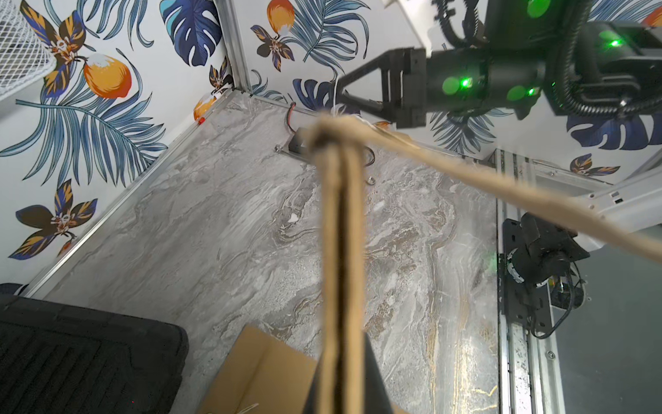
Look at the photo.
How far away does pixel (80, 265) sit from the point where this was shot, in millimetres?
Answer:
523 millimetres
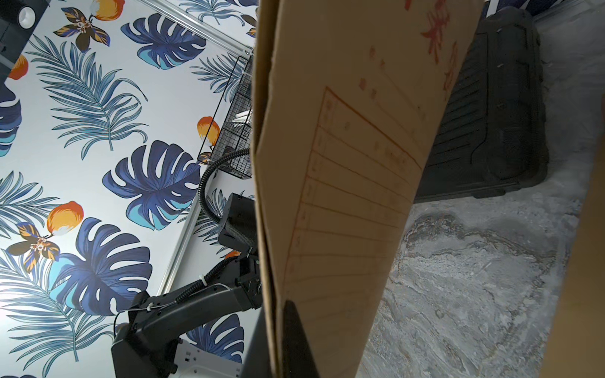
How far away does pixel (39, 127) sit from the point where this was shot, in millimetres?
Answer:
586 millimetres
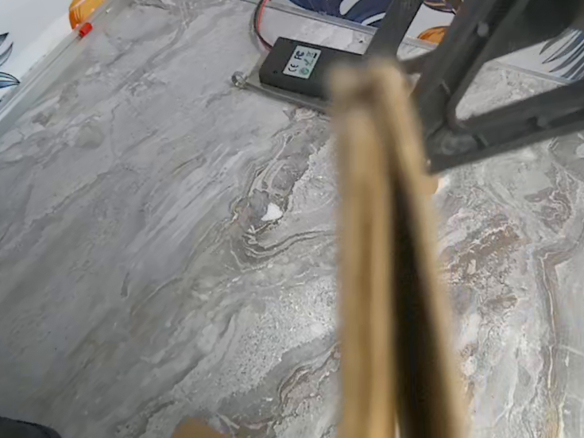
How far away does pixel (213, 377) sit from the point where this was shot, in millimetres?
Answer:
462 millimetres
